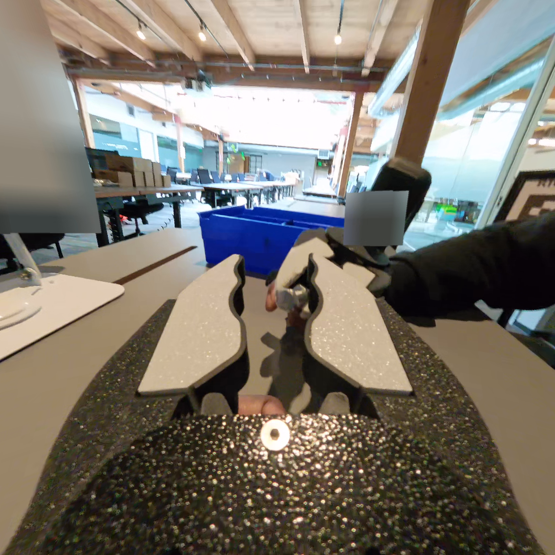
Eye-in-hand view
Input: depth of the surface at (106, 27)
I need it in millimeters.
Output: 4215
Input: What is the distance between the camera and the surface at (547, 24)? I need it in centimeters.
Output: 208.8
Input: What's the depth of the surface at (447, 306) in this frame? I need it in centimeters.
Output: 35.8
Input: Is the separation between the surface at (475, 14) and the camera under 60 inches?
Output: no
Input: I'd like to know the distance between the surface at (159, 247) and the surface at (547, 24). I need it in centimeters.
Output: 380.7
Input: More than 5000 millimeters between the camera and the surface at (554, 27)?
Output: no
